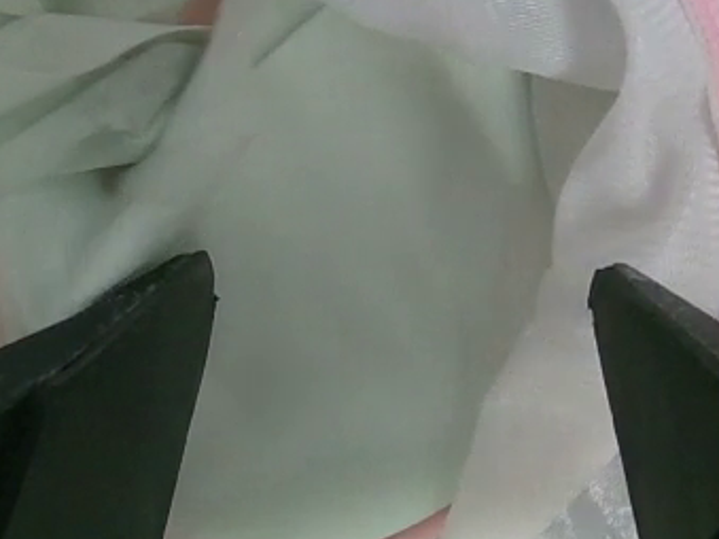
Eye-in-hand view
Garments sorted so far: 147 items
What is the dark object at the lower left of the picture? a gripper finger
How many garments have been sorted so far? 147 items have been sorted so far.
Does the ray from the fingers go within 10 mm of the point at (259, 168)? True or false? False.
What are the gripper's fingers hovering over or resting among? They are among loose, overlapping pieces of soft fabric.
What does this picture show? It is a close-up of pale green, white and pink fabric, with two dark gripper fingers reaching in from the sides.
